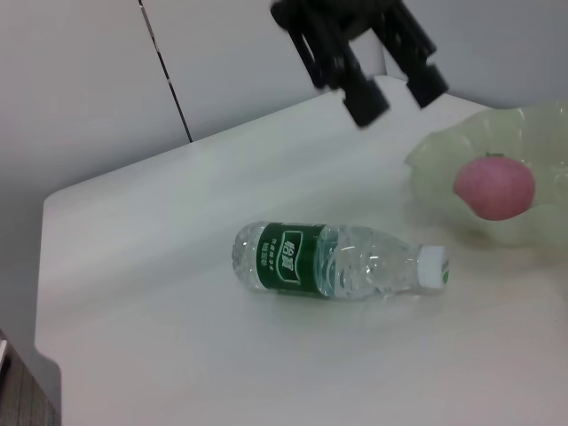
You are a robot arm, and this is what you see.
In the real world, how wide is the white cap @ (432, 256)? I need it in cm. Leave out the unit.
2.3
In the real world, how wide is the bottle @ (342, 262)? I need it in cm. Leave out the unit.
5.7
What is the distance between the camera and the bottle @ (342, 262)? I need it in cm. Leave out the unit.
42.0
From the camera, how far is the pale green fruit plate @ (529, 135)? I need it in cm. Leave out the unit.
54.7
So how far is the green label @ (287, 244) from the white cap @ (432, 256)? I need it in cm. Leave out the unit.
11.4
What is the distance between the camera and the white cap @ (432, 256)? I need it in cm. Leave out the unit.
40.2
